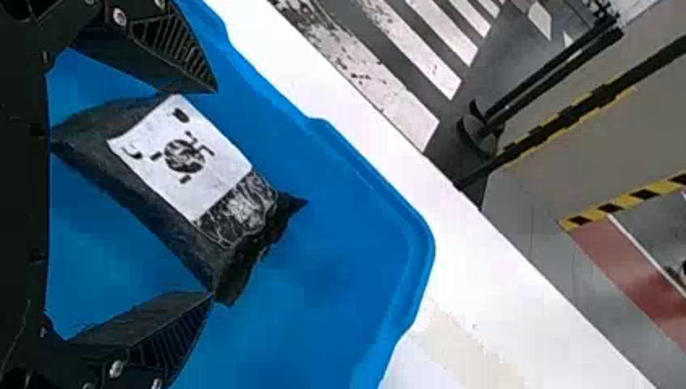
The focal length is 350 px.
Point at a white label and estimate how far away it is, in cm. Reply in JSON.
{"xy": [175, 149], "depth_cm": 20.3}
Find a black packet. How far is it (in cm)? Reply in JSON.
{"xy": [146, 164], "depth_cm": 19.1}
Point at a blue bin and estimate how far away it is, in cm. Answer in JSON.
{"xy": [311, 329], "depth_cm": 22.8}
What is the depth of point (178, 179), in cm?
19.7
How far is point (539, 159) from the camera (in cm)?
216.1
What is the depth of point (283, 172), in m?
0.247
